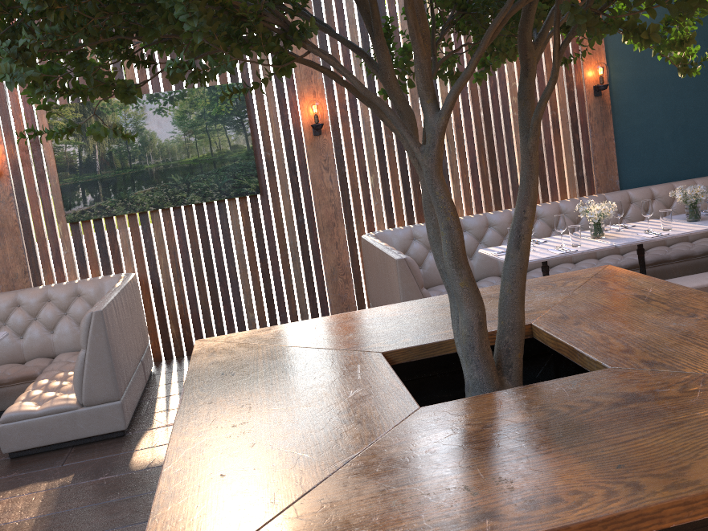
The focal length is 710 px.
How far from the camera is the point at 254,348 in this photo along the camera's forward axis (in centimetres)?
259

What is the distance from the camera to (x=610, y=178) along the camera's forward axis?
686cm

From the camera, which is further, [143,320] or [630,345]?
[143,320]

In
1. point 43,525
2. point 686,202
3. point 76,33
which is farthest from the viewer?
point 686,202

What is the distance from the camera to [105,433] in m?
4.72

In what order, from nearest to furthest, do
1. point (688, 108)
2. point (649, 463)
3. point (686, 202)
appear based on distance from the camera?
point (649, 463) < point (686, 202) < point (688, 108)

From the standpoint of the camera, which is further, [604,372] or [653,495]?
[604,372]

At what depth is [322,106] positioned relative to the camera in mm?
6212

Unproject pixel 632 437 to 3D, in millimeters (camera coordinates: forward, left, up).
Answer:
(1470, -569, -351)

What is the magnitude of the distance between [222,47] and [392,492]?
3.65 ft

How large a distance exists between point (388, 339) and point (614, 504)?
4.13ft

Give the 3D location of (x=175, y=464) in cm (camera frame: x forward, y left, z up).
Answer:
(169, 41, -46)

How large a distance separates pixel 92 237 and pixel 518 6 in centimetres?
532

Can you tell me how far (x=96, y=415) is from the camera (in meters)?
4.69

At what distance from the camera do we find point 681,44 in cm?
235

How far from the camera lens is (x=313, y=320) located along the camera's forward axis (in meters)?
2.88

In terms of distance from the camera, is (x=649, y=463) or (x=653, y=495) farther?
(x=649, y=463)

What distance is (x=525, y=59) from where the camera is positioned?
2.02 m

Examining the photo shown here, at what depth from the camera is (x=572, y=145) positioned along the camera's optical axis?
6781 millimetres

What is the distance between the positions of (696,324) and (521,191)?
0.67 m

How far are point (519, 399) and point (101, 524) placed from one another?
2665mm

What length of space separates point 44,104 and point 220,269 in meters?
4.07

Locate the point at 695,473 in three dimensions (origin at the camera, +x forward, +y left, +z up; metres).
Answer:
(1.30, -0.62, -0.37)
